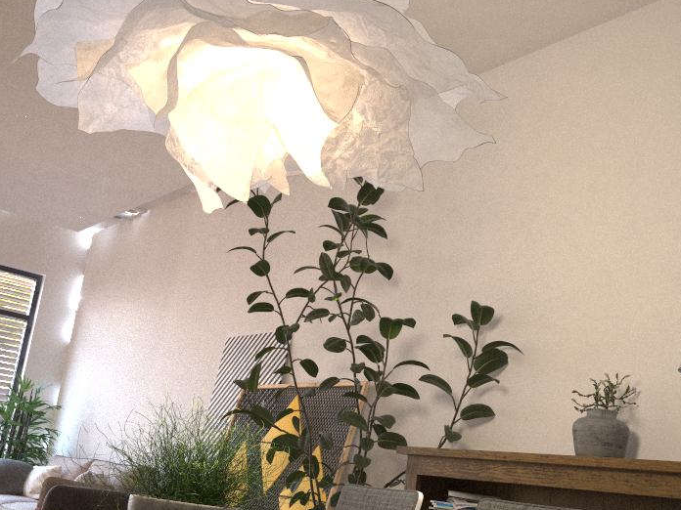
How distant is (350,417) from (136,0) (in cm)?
314

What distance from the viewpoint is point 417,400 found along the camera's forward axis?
5.13 m

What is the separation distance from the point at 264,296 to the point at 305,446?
2.18m

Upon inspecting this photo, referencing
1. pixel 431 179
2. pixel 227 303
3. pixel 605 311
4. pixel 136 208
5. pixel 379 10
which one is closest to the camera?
pixel 379 10

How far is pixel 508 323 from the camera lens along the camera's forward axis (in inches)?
186

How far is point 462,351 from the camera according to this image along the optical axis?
463 cm

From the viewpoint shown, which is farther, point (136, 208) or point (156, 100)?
point (136, 208)

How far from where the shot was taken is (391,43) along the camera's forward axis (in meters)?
1.88

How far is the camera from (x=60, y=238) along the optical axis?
33.5ft

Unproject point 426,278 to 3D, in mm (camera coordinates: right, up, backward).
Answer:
(528, -149, -5359)

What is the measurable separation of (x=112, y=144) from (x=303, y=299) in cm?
217

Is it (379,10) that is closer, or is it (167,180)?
(379,10)

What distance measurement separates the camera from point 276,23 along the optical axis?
1572mm

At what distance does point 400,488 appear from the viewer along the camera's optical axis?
504 centimetres

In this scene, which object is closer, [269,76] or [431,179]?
[269,76]

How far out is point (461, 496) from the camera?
14.4 feet

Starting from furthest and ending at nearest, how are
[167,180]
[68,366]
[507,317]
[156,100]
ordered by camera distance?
1. [68,366]
2. [167,180]
3. [507,317]
4. [156,100]

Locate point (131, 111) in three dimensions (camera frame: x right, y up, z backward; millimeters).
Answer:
(-537, 368, -2227)

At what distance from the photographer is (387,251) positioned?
574 centimetres

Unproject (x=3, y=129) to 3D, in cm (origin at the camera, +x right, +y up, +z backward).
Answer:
(-278, 104, -712)

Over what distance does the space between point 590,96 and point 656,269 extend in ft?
3.67

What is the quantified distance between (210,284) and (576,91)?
12.9 ft

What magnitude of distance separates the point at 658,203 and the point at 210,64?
2.85 m
